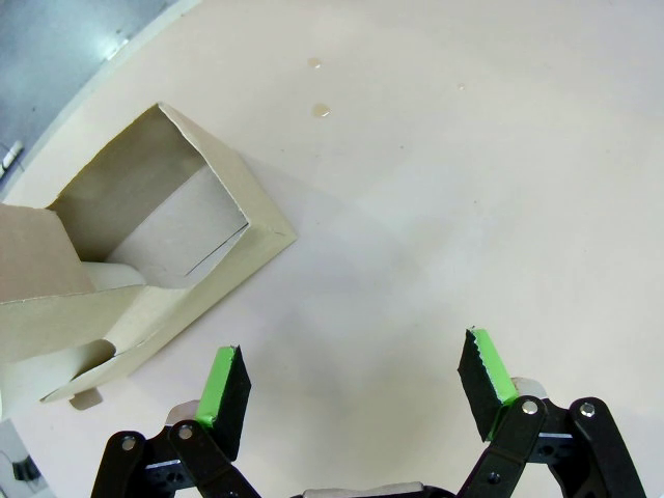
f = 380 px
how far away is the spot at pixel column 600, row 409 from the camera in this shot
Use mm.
Approximately 77 mm.

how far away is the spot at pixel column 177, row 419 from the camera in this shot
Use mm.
Approximately 96 mm.

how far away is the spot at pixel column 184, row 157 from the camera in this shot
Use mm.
Approximately 234 mm.

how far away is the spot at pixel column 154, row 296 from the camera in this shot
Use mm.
Approximately 170 mm.

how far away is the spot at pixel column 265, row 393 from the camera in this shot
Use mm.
Approximately 244 mm.

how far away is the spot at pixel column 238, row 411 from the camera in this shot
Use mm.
Approximately 115 mm.

